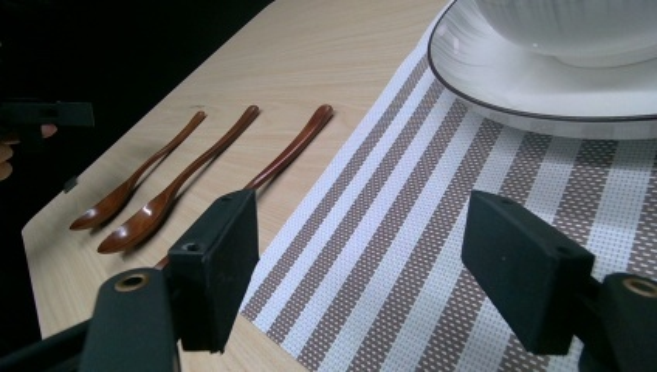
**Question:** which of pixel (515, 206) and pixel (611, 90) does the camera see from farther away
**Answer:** pixel (611, 90)

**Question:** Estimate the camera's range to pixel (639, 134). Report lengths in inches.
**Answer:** 4.1

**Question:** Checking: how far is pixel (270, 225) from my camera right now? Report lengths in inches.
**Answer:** 8.1

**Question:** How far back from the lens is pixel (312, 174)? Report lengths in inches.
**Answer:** 8.6

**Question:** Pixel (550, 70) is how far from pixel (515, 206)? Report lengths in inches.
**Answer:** 4.8

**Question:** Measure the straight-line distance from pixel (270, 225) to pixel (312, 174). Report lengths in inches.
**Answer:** 1.7

